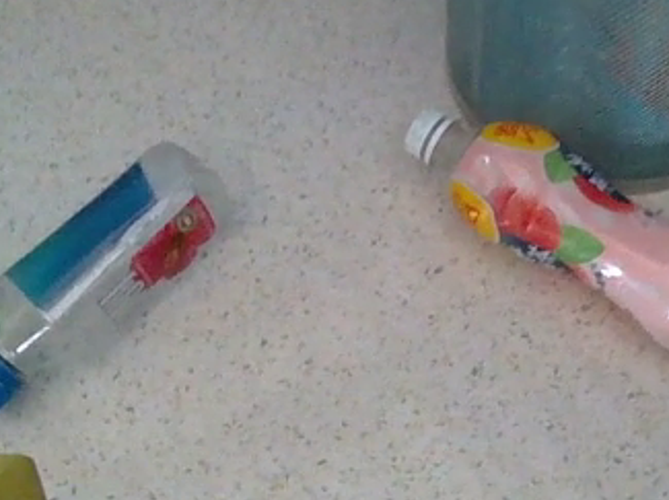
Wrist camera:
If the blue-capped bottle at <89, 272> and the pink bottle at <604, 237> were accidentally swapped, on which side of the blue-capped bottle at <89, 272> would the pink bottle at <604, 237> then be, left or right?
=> Left
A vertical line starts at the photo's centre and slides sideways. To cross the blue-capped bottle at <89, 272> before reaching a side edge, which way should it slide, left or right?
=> Left
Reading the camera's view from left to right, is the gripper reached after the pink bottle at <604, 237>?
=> No
